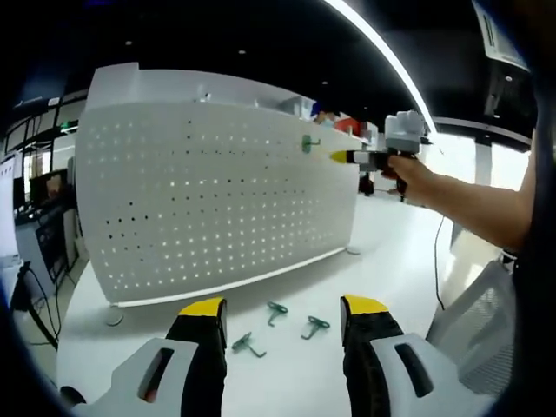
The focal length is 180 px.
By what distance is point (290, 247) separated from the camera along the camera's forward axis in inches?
17.78

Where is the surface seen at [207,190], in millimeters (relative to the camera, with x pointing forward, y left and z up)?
(303, 128, 39)

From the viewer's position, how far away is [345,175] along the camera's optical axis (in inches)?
20.12

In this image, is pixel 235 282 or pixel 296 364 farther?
pixel 235 282

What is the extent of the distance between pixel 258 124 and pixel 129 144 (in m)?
0.24

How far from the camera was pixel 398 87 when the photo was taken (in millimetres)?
2493

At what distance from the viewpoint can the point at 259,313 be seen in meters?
0.31

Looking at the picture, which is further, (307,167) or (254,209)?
(307,167)

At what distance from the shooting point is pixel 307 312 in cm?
31.7

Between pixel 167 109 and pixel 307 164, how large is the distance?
0.32 metres

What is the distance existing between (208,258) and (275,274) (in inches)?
7.11

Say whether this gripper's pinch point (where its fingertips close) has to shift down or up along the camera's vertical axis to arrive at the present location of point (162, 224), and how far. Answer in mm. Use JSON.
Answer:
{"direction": "up", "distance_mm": 30}

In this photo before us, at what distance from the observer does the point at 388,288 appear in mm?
373

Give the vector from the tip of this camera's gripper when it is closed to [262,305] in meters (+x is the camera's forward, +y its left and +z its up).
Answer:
(0.207, 0.033, -0.132)

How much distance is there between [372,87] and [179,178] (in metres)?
3.98

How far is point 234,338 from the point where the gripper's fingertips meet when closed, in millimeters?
207

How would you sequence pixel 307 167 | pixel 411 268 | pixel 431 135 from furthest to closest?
pixel 431 135, pixel 411 268, pixel 307 167

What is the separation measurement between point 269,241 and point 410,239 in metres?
0.69

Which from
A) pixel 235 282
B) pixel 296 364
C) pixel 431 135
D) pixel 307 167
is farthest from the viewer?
pixel 431 135

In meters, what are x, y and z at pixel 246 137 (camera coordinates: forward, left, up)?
(0.318, 0.064, 0.139)

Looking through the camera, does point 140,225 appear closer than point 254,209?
Yes

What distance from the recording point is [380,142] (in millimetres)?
4730

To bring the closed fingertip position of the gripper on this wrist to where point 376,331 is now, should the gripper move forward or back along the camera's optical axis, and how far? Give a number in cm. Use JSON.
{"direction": "back", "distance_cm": 6.0}

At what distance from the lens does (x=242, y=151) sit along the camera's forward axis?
0.32 m

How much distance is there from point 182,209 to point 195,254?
0.09 metres

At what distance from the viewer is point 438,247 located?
23.60 inches

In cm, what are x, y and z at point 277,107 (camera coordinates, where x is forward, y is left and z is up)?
(301.4, 6.3, 194.4)
